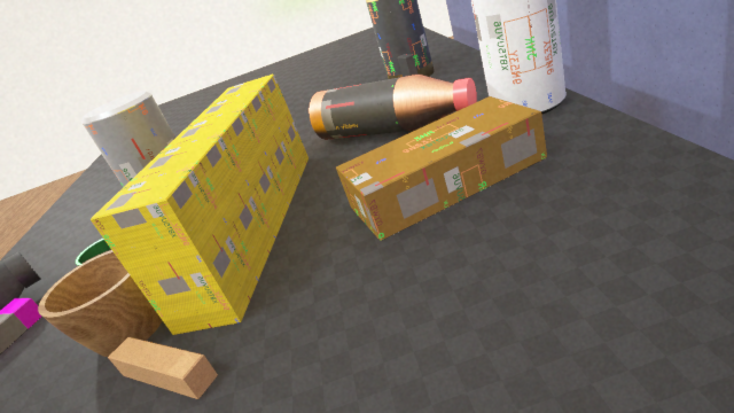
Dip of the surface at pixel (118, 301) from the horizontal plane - 83°
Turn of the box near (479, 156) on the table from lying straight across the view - 22°
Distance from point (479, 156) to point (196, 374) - 22 cm
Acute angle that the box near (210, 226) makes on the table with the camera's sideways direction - 86°
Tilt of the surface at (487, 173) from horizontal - 90°
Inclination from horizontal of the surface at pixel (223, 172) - 90°
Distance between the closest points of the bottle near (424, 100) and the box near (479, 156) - 4 cm
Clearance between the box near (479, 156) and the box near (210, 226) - 6 cm
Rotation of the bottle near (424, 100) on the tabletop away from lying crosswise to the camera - 25°
